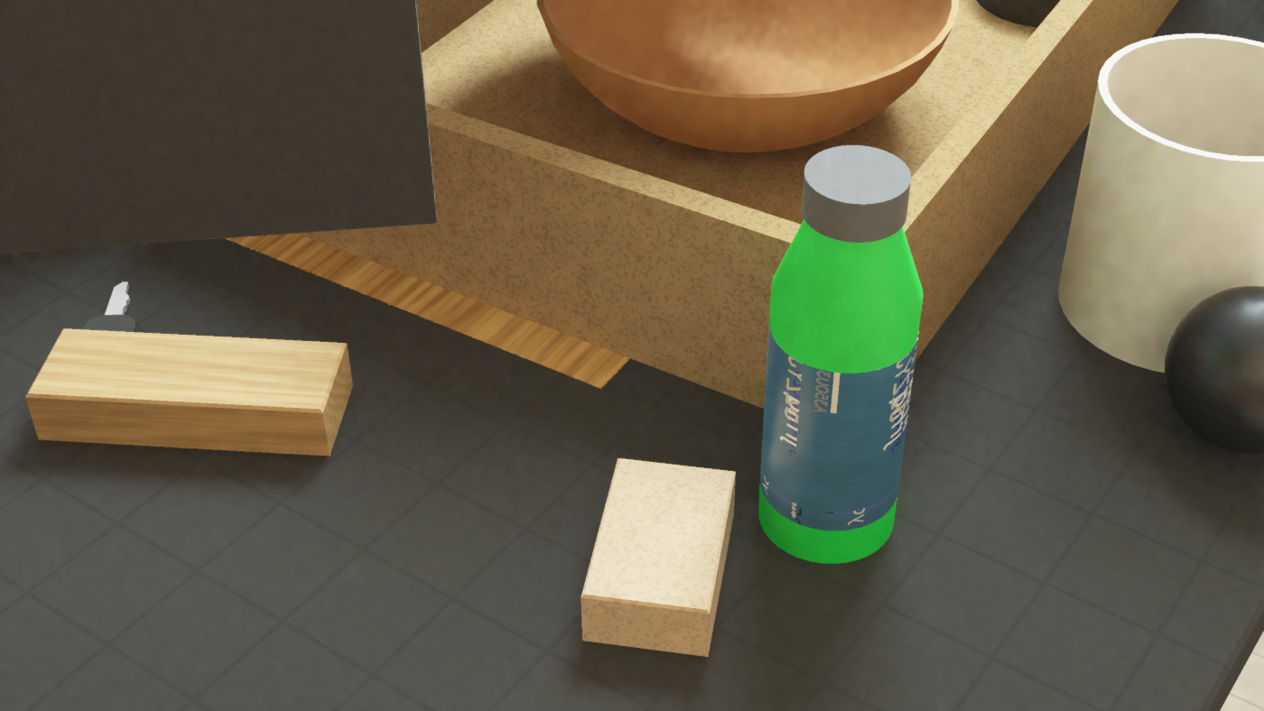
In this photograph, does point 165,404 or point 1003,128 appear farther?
point 1003,128

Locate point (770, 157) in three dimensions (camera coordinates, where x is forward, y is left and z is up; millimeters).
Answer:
(727, -59, 85)

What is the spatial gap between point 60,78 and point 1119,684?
344 millimetres

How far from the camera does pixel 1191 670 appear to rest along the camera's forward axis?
0.513 m

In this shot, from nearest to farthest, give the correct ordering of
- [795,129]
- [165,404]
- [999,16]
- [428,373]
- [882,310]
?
[882,310], [165,404], [428,373], [795,129], [999,16]

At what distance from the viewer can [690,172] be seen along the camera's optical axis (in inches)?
28.26

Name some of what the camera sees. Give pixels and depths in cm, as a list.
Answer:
- bottle (841, 361): 49.4 cm
- box (659, 558): 52.2 cm

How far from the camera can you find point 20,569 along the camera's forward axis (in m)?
0.549

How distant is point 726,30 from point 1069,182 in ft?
0.591

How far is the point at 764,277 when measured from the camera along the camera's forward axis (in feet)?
1.872

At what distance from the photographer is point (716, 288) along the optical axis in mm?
585

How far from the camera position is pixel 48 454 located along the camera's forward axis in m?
0.591

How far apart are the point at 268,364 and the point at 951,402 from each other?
0.793 feet

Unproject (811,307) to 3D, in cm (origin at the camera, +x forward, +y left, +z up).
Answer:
(48.9, -5.2, 1.4)

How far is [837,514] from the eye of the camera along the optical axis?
0.534 meters

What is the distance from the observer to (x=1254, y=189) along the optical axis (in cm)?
56.7
